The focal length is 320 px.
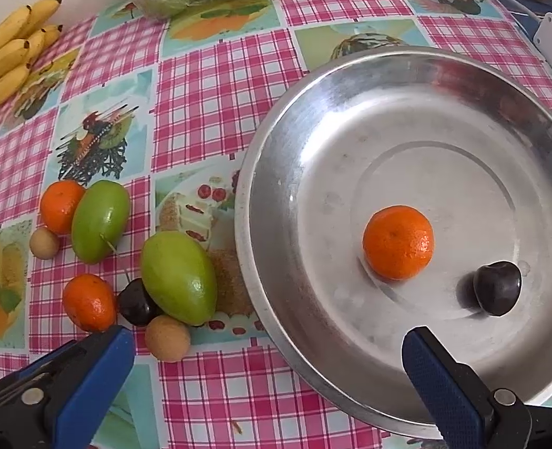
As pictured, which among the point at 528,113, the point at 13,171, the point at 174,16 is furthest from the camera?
the point at 174,16

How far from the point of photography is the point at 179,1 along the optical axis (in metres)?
0.27

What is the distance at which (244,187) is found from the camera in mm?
165

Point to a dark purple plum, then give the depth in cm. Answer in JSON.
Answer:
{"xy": [496, 287], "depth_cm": 13.6}

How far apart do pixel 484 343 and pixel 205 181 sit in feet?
0.66

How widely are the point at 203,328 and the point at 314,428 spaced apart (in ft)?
0.28

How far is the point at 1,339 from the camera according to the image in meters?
0.19

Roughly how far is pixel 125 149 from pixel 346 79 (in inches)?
6.79

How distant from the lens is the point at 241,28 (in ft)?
0.85

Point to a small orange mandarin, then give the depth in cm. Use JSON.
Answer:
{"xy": [397, 241], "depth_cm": 14.5}

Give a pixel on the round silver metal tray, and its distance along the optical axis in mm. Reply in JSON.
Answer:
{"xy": [312, 188], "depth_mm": 193}

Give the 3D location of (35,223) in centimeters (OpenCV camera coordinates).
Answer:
(-20.8, -0.2, 22.4)

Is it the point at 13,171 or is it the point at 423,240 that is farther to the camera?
the point at 13,171

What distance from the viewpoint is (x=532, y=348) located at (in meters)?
0.13

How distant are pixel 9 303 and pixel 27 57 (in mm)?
332

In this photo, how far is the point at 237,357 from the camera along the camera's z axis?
167mm

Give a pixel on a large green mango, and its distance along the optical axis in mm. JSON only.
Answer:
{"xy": [178, 277], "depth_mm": 154}

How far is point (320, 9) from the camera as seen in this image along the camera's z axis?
0.836ft

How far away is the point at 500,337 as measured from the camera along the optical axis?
145mm

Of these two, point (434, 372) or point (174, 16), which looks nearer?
point (434, 372)

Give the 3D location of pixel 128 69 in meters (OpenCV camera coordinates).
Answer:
(-0.142, -0.153, 0.266)
